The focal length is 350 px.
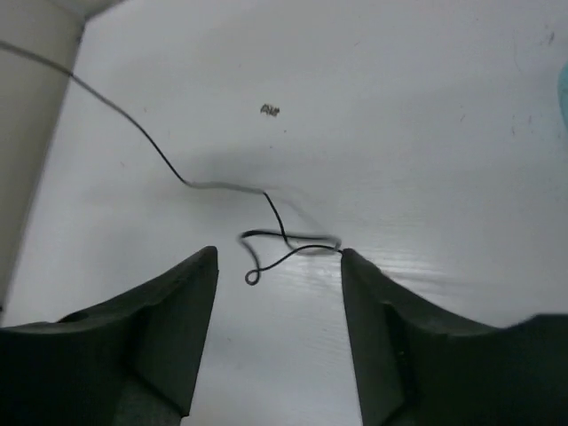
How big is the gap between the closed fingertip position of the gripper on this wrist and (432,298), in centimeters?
16.5

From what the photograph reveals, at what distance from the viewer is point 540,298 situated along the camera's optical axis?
0.226 metres

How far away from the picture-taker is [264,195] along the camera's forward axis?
1.222ft

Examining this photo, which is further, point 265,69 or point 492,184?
point 265,69

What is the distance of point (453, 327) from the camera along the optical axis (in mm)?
68

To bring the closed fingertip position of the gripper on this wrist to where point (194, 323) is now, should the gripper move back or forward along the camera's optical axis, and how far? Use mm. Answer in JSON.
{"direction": "back", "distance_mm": 37}

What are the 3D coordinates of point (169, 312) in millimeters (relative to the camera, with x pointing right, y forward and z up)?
(-32, 89, -26)

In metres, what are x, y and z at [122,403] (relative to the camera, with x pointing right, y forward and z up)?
(-0.034, 0.069, -0.039)

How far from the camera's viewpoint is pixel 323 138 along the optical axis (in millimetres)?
350

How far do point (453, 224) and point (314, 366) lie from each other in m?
0.163

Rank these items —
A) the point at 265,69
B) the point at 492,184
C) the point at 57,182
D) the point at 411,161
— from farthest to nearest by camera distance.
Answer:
the point at 57,182 → the point at 265,69 → the point at 411,161 → the point at 492,184

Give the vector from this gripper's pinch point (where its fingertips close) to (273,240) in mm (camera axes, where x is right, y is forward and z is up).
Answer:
(-12, 203, -11)

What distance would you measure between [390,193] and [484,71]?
12.3cm

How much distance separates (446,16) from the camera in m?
0.311

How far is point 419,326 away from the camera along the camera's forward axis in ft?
0.222

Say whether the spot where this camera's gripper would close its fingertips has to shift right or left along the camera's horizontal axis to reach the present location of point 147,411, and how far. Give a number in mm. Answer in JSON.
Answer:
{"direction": "left", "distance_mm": 27}

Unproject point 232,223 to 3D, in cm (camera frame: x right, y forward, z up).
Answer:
(-6.6, 38.7, -1.4)

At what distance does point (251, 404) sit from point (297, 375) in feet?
0.188

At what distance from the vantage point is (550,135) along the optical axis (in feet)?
0.807

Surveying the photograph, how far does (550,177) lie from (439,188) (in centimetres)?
7.3

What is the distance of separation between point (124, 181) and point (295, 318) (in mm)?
357

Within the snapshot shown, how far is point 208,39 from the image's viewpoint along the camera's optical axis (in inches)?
19.68

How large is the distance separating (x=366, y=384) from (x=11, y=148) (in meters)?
0.869

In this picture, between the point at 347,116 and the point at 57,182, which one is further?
the point at 57,182

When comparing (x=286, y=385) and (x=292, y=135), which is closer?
(x=286, y=385)

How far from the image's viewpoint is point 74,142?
25.46 inches

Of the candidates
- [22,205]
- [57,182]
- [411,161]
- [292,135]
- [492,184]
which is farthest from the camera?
[22,205]
